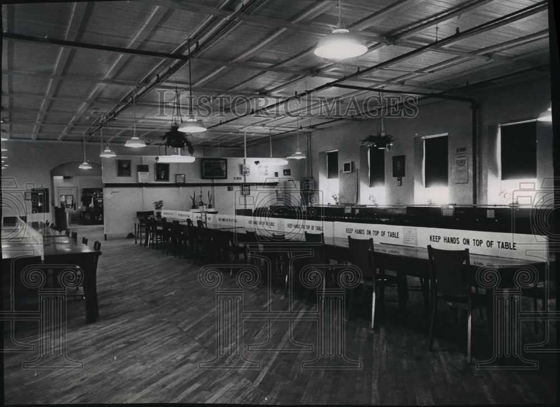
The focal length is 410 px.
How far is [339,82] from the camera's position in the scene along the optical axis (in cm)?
856

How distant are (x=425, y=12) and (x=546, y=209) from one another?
384cm

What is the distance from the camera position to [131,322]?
4.67m

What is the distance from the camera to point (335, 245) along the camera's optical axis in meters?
5.21

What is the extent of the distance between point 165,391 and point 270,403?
799 millimetres

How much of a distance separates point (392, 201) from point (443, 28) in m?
6.28

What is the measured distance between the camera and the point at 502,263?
364cm

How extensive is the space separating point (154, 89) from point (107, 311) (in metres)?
5.03

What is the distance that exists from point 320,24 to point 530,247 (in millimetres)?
3621

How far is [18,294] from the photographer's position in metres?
4.48

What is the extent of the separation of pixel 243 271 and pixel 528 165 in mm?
6129

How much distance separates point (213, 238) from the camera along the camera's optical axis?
7.99m

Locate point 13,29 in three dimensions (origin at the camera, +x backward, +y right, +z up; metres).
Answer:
(-5.29, -3.42, 2.22)

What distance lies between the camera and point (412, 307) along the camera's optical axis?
5062mm

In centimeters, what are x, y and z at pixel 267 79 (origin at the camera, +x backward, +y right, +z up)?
(-822, -24, 247)

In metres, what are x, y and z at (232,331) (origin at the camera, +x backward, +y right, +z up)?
(-4.34, -0.50, -1.34)

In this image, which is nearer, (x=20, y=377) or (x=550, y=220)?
(x=20, y=377)

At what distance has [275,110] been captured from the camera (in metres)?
11.1

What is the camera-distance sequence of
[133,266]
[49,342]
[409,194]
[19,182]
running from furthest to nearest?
[19,182] → [409,194] → [133,266] → [49,342]

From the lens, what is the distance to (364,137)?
40.5ft

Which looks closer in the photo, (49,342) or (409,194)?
(49,342)

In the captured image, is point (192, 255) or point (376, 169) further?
point (376, 169)

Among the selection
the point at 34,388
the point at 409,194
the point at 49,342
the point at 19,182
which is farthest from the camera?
the point at 19,182
